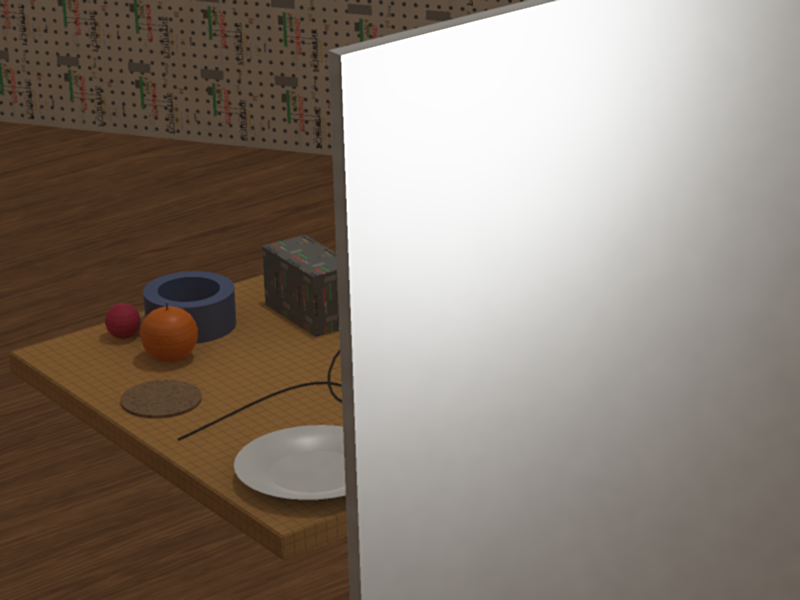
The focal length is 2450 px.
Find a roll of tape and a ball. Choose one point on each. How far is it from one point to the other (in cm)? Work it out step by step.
Roll of tape: at (196, 300), depth ≈ 300.5 cm
Ball: at (122, 321), depth ≈ 292.0 cm
Difference in the image plane ≈ 8.5 cm
Depth difference = 300.5 - 292.0 = 8.5 cm
Total distance = √(difference in the image plane² + depth difference²) = √(8.5² + 8.5²) = 12.0 cm
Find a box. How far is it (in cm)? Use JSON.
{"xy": [302, 283], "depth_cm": 292.9}
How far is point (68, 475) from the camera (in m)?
4.593
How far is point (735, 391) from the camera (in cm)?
261.4
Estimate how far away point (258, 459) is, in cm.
262.6
